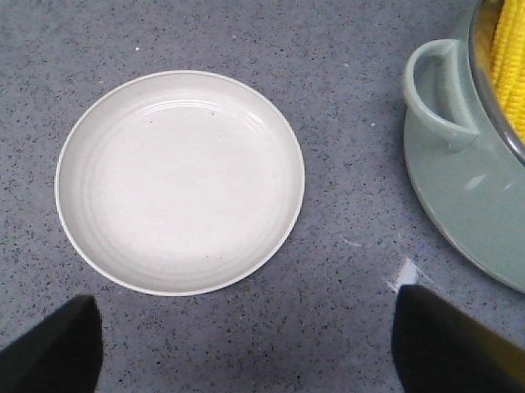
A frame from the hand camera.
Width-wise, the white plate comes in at 0.19 m.
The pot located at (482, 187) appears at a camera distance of 0.29 m.
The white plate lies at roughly 0.39 m from the camera.
